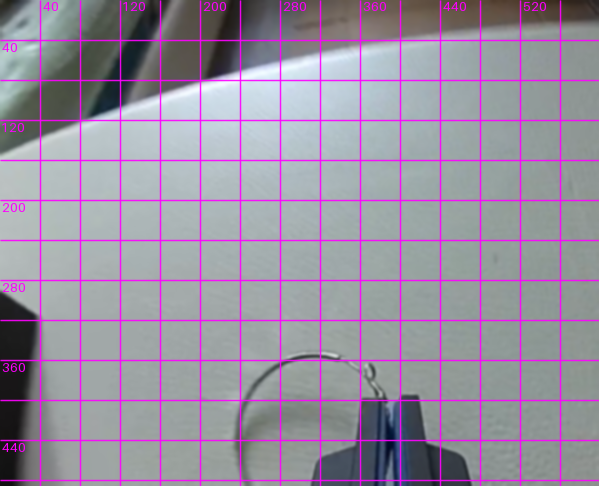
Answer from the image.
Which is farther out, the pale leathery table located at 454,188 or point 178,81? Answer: point 178,81
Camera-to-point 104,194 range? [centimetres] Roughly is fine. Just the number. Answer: 22
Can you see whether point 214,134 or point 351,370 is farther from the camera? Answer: point 214,134
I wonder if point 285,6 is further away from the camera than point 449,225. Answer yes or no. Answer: Yes
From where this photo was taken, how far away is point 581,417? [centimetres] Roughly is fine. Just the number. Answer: 11
